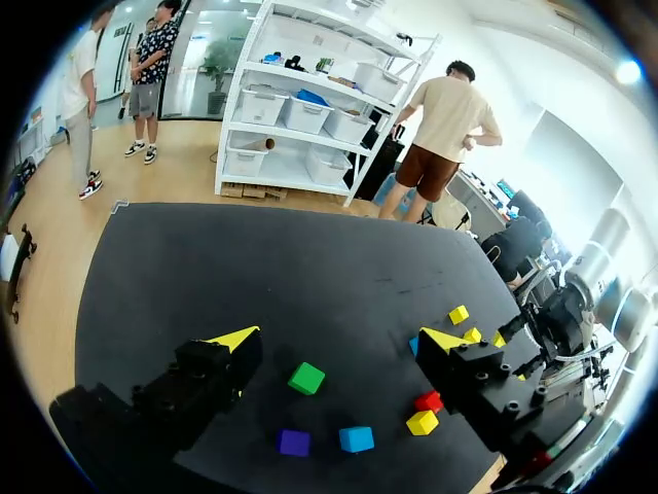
How far is the point at (194,226) from where the picture was taken? Measure in mm. Leave out the unit. -> 313
Which one is less deep in the scene, the point at (206,99) or the point at (271,115)? -> point at (271,115)
Tell me how far into the scene the point at (289,261) sits, measured from the camera. Measure in mm. Leave out the unit. -> 354
I'd like to know the distance between the point at (323,106) and the point at (289,261). Measure in mm. Leave out the unit. -> 1264
